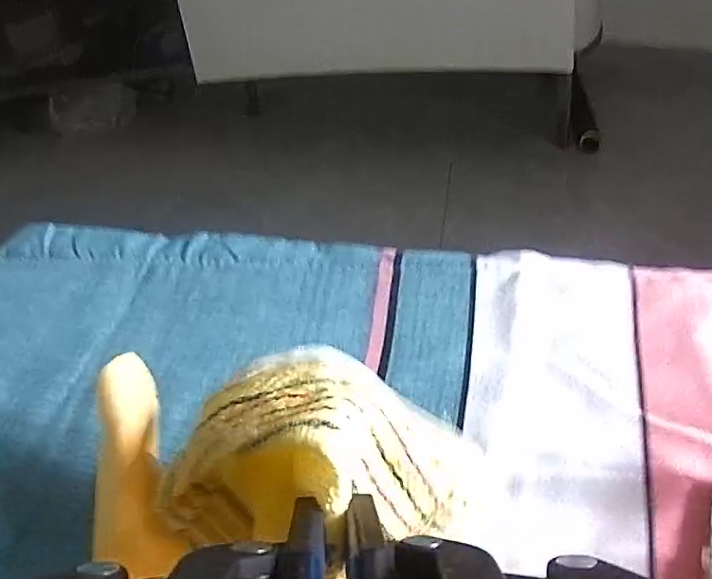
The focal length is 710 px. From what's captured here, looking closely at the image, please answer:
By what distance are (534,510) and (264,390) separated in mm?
111

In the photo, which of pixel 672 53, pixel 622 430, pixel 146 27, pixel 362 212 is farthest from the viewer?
pixel 672 53

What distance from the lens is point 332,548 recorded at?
0.399 ft

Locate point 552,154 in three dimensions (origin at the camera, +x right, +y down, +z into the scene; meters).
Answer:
(0.331, -0.230, 1.152)

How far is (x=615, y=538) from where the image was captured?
0.665ft

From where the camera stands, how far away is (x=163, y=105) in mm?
1469

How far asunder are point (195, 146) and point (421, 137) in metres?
0.426

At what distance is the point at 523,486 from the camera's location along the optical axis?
22.4 cm

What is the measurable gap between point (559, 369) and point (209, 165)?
1.078m

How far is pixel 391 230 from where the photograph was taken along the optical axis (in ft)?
3.400

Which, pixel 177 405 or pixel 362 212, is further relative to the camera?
pixel 362 212

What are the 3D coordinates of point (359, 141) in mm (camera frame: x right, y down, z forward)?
(8, -264, 1244)

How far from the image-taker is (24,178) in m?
1.326

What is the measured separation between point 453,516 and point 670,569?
96 mm

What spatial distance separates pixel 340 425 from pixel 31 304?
0.249 metres

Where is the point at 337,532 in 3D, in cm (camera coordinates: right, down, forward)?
(-0.3, 4.4, 12.4)

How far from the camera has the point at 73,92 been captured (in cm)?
138.3

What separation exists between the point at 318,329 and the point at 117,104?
1.274 metres

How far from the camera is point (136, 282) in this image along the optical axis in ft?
1.093

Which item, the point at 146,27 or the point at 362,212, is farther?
the point at 146,27

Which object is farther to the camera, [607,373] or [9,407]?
[9,407]

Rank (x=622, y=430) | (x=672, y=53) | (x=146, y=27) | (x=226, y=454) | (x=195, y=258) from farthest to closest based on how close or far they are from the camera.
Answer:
(x=672, y=53), (x=146, y=27), (x=195, y=258), (x=622, y=430), (x=226, y=454)

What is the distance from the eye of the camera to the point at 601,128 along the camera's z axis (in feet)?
3.935
